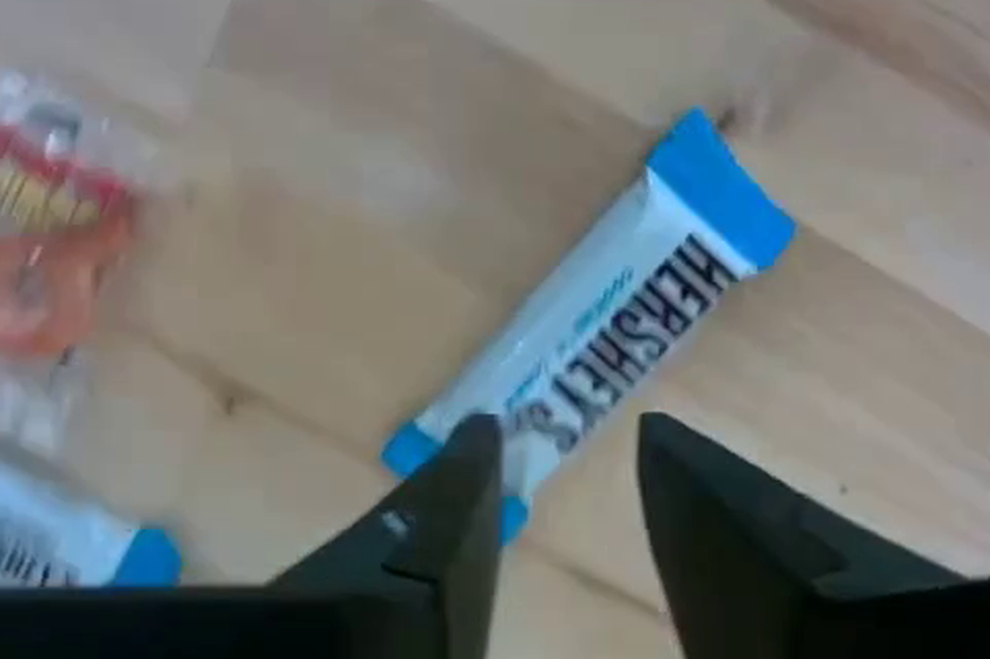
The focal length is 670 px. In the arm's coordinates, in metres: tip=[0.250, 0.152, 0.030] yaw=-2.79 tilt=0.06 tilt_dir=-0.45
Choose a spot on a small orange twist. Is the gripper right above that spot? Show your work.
Small orange twist: pixel (25, 279)
Going straight down, the gripper lands at: (579, 372)
Offset right in the image ≈ -0.116 m
Offset up in the image ≈ 0.019 m
Image right, in the arm's axes = (cos(yaw), sin(yaw)) = (cos(-2.79), sin(-2.79)) = (-0.939, -0.344)
Image up, in the arm's axes = (-sin(yaw), cos(yaw)) = (0.344, -0.939)
Move = offset right × image right + offset up × image up = -0.116 × (-0.939, -0.344) + 0.019 × (0.344, -0.939) = (0.115, 0.022) m
New position = tip + move = (0.250, 0.152) + (0.115, 0.022) = (0.365, 0.174) m
Length of the move = √(0.115² + 0.022²) = 0.117 m
Lined up (within 0.02 m)? 0.117 ≥ 0.02, so no
